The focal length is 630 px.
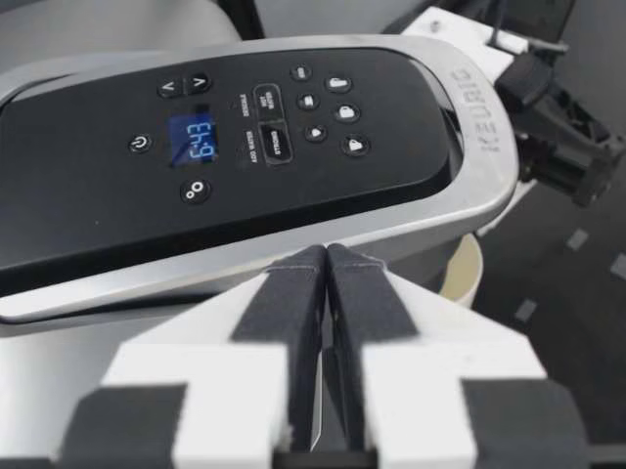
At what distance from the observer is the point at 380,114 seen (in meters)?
0.23

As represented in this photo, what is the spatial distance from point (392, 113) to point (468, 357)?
0.17 meters

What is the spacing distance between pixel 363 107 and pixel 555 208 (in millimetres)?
340

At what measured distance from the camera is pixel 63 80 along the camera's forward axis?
25.3cm

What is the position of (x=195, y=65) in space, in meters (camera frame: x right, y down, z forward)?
(-0.054, -0.065, 0.246)

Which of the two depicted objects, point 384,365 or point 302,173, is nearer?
point 384,365

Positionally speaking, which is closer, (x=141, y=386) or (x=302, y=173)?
(x=141, y=386)

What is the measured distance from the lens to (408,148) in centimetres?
22.4

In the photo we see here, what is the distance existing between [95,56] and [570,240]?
0.39 metres

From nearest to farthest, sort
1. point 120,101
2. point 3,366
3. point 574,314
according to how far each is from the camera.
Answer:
point 3,366, point 120,101, point 574,314

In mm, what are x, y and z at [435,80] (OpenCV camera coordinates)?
(41, -60, 248)

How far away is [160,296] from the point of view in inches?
8.31

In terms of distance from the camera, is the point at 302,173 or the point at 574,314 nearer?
the point at 302,173

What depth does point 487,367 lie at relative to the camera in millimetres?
64

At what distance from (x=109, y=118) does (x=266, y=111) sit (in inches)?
2.39

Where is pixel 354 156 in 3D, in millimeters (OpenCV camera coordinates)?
(8, -26, 219)

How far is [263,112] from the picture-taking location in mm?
230

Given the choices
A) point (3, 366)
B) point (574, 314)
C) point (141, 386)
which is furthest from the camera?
point (574, 314)

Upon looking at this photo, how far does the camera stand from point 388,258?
0.23 meters

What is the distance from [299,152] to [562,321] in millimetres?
332

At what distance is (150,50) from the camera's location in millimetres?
267

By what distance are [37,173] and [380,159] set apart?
4.90 inches

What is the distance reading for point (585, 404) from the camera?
1.472 ft
